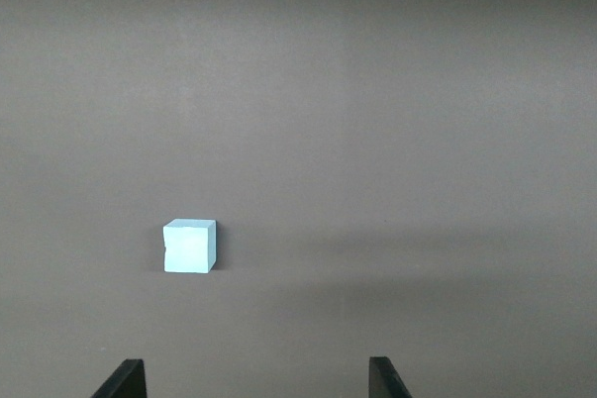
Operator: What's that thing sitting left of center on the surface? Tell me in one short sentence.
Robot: It is a light blue block.
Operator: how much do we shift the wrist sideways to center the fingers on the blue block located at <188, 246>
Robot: Left: 11.3 cm
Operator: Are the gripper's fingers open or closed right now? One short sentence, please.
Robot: The gripper is open, with its two fingers spread apart.
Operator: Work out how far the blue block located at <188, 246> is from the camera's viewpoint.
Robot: Roughly 49.9 cm
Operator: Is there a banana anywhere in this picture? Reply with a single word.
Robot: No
